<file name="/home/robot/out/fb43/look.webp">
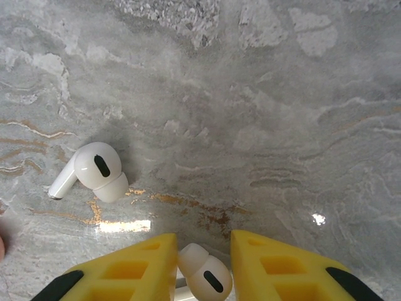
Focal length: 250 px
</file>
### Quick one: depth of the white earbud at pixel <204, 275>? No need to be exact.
84mm, roughly.

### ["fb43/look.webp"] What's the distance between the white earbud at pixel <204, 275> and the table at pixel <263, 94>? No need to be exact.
Looks like 65mm.

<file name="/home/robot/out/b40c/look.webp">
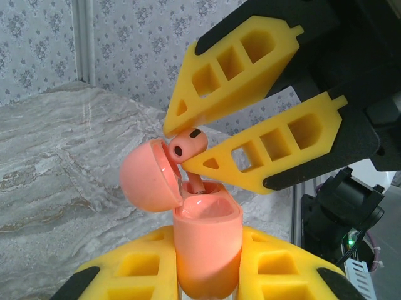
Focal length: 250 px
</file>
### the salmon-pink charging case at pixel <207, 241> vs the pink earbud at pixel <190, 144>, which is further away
It's the pink earbud.

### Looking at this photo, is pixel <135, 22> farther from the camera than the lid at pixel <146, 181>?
Yep

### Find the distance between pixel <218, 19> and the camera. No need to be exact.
About 631mm.

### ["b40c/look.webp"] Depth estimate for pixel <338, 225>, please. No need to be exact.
That's 411mm.

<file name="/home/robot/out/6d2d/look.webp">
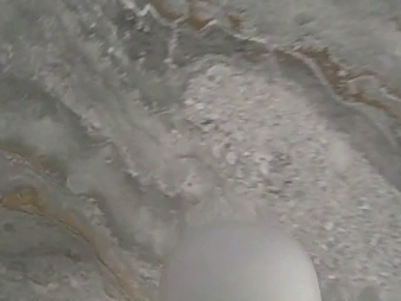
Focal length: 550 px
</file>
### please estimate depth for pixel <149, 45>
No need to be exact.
The depth is 170mm.

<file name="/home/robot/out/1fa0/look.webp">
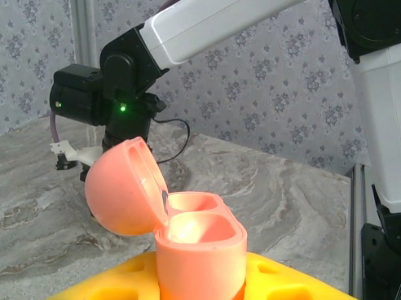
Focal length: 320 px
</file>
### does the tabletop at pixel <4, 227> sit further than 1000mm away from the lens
Nope

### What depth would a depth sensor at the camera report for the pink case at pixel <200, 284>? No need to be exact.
It's about 65mm away.

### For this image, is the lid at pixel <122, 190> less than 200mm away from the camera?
Yep

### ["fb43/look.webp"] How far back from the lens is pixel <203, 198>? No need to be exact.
Approximately 92mm.

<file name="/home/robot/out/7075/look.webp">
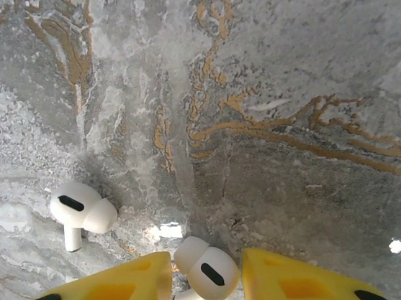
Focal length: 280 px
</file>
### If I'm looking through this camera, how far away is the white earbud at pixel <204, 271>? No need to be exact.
Estimated at 85mm.

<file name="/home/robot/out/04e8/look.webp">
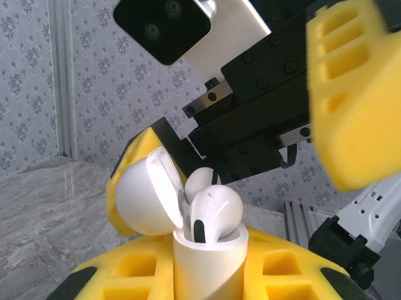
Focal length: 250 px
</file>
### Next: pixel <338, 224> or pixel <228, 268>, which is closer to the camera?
The closer one is pixel <228, 268>.

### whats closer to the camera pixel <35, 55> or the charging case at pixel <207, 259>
The charging case at pixel <207, 259> is in front.

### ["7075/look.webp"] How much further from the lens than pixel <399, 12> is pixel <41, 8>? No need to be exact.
Close to 31mm.

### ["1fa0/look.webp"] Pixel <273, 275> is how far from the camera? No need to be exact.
Its depth is about 75mm.

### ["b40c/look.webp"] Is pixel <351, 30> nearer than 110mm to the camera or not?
Yep

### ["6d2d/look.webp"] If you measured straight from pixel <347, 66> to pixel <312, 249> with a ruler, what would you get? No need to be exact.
73mm

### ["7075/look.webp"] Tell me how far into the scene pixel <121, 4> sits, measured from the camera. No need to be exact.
About 83mm from the camera.

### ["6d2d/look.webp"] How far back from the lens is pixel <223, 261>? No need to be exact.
Close to 69mm.

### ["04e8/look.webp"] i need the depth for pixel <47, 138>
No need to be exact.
Maybe 760mm.

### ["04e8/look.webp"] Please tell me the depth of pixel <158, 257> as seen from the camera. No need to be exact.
Depth: 67mm.

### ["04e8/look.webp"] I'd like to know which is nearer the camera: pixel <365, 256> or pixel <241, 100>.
Pixel <241, 100> is closer to the camera.

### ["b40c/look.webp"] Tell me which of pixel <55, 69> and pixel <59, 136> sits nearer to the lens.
Closer: pixel <59, 136>

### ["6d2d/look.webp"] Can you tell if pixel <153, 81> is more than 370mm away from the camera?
Nope

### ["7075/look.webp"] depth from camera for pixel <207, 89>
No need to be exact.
81mm, roughly.

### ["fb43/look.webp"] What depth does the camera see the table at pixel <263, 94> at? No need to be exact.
That's 81mm.

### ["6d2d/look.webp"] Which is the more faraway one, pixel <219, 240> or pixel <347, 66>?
Looks like pixel <347, 66>.

